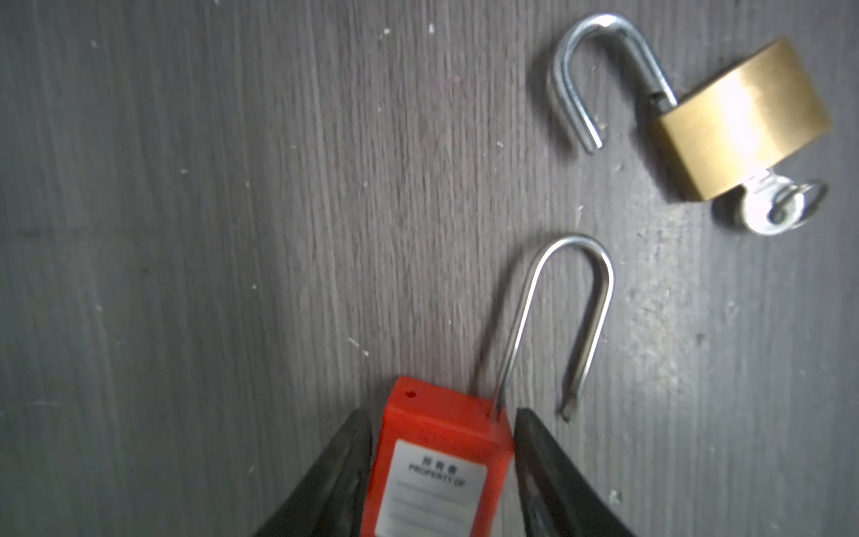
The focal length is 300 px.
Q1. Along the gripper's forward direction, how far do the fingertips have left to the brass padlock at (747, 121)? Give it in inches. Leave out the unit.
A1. 1.0

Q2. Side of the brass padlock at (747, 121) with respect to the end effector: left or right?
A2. right

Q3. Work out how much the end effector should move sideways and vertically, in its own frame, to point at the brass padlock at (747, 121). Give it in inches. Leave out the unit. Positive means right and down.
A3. (3.3, -3.2)

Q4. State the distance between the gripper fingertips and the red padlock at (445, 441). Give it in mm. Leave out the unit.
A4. 10

